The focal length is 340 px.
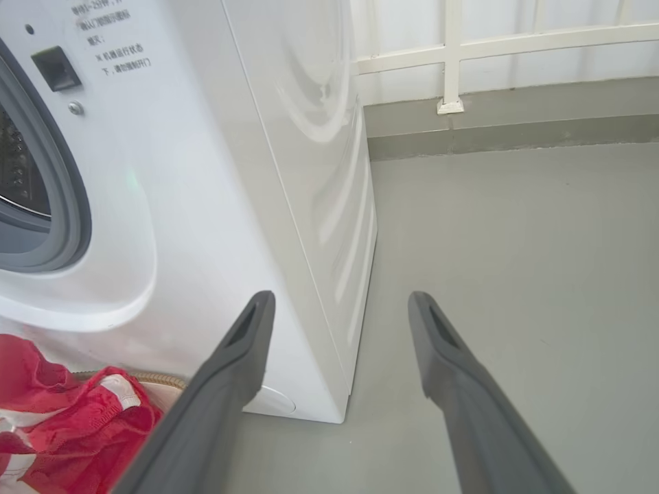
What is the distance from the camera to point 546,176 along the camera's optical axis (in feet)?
2.47

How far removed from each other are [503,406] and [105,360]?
1.562 feet

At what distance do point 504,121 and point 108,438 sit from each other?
973 mm

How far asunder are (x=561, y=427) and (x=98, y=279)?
1.731 ft

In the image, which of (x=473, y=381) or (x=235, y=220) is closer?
(x=473, y=381)

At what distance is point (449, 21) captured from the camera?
76.2cm

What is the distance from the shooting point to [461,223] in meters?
0.69

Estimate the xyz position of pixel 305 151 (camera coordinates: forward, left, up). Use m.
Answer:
(0.286, 0.021, 0.081)

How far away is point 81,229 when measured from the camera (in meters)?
0.28

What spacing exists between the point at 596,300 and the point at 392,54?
2.323 feet

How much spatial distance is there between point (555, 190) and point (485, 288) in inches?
13.32

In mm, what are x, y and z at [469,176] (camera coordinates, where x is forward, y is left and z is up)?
(814, -341, 172)

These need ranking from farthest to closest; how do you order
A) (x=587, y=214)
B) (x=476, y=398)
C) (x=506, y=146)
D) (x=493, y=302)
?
1. (x=506, y=146)
2. (x=587, y=214)
3. (x=493, y=302)
4. (x=476, y=398)

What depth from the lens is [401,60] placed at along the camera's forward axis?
0.84 meters

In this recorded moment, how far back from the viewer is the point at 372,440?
0.41m

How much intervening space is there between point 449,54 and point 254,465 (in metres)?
0.93

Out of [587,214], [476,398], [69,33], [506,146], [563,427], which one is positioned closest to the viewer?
[476,398]

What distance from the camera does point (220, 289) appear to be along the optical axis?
10.17 inches

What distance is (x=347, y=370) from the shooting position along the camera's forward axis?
43.3 cm

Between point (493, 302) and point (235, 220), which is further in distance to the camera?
point (493, 302)

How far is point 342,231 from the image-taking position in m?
0.41

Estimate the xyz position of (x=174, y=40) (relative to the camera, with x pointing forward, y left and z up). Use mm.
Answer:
(146, 69, 92)

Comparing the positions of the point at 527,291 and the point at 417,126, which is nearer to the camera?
the point at 527,291
